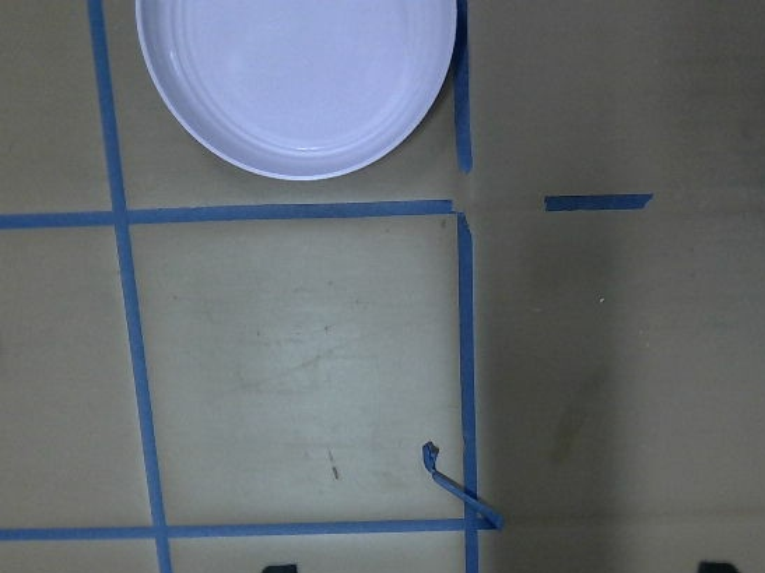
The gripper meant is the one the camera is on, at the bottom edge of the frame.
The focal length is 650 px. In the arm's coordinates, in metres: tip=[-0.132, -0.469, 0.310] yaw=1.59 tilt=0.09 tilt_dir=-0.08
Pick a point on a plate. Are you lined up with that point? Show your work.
Plate: at (299, 90)
Spot straight below the gripper: (472, 333)
Gap right in the image ≈ -0.113 m
Gap up in the image ≈ 0.167 m
Image right, in the arm's axes = (cos(yaw), sin(yaw)) = (cos(1.59), sin(1.59)) = (-0.019, 1.000)
Image up, in the arm's axes = (-sin(yaw), cos(yaw)) = (-1.000, -0.019)
Move = gap right * image right + gap up * image up = -0.113 * (-0.019, 1.000) + 0.167 * (-1.000, -0.019) = (-0.165, -0.116) m
New position = tip + move = (-0.132, -0.469) + (-0.165, -0.116) = (-0.297, -0.585) m
Distance to move = sqrt((-0.165)^2 + (-0.116)^2) = 0.202 m
Lined up (within 0.02 m)? 0.202 >= 0.02, so no
